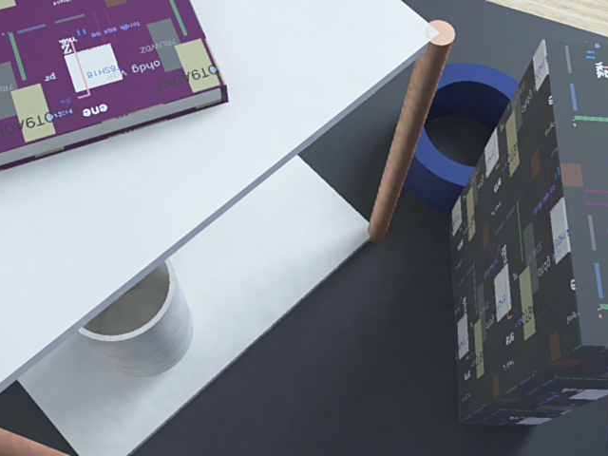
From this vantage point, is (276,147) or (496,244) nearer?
(276,147)

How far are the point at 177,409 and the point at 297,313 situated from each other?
10.6 cm

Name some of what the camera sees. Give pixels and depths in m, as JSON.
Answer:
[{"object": "box", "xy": [569, 243], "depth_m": 0.300}]

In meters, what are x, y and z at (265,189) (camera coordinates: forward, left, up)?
(0.536, 0.029, 0.029)

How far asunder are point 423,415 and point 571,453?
0.342ft

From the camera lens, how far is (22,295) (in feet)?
0.858

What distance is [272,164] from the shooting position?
28.7 cm

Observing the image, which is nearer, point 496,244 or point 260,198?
point 496,244

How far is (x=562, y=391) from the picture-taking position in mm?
365

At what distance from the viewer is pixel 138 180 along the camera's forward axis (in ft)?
0.926

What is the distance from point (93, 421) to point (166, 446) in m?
0.050

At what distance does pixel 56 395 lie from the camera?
1.540 feet

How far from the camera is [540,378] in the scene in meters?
0.337

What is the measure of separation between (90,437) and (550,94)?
34.9 cm

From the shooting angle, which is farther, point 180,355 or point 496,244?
point 180,355

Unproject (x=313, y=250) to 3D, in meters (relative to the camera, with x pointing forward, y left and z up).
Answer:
(0.517, -0.007, -0.016)

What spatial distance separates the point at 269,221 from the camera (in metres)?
0.525

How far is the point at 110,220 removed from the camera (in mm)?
275
